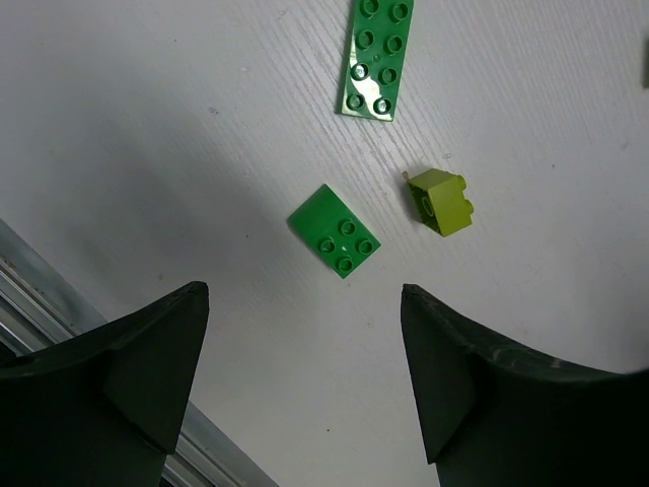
1. In the left-right direction, how far is the green brick at x=381, y=20 from the fingers? In cm, please. Answer in JSON. Positive means right.
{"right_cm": 3.9}
2. How far must I translate sideways so my jaws align with the small green lego at x=322, y=222? In cm, please. Answer in JSON. Count right as positive.
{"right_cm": 0.8}
3. What's the forward offset of the green brick at x=381, y=20 from the fingertips along the tool axis? In cm, please. Answer in JSON.
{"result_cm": 14.5}
4. What's the approach distance from the fingertips to the small green lego at x=322, y=222? In cm, please. Answer in JSON.
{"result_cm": 7.7}
